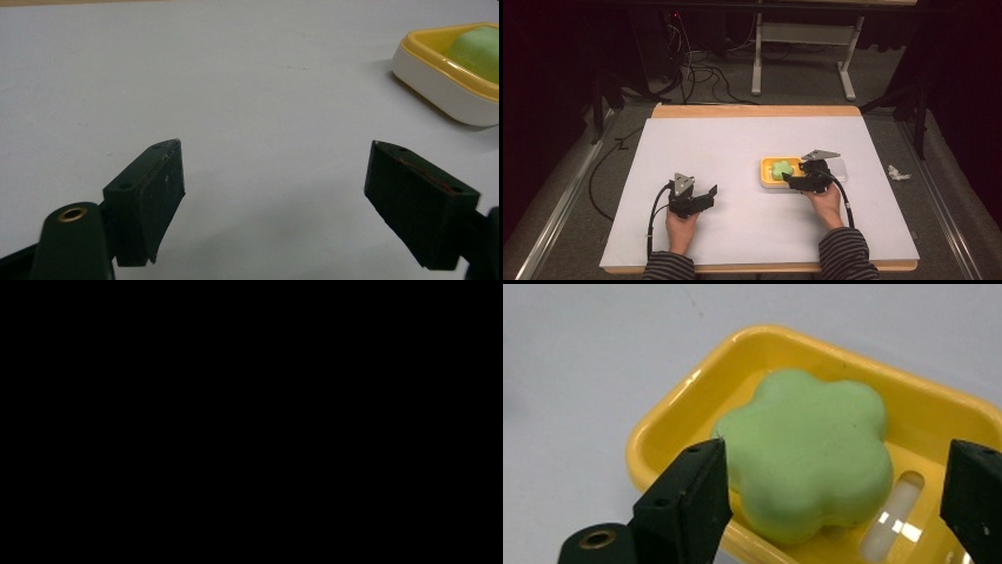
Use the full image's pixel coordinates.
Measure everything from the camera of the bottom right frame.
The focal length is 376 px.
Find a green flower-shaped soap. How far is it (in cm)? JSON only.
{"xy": [810, 453], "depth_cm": 11.8}
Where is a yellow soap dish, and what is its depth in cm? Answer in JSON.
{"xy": [963, 410], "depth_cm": 13.6}
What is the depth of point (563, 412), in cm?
20.4
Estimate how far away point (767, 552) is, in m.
0.113
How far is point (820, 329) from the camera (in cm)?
21.8
